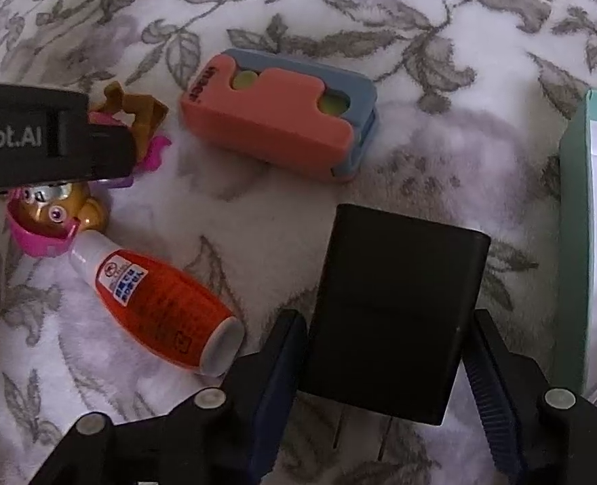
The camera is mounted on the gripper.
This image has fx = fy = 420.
- Euclidean distance the black rectangular charger block @ column 397, row 309 to the teal-rimmed white box @ column 576, row 165: 3 in
- farther one between the spot at column 220, row 112 and the black rectangular charger block @ column 397, row 309: the spot at column 220, row 112
- sensor-to-teal-rimmed white box @ column 576, row 165 distance: 4 in
- farther from camera (the spot at column 146, row 21 vs the spot at column 413, row 104): the spot at column 146, row 21
- the spot at column 149, row 159 distance to camera: 6 in
- farther from viewpoint the spot at column 557, row 55 vs the spot at column 36, row 66: the spot at column 36, row 66
- depth of the spot at column 271, row 182: 6 in
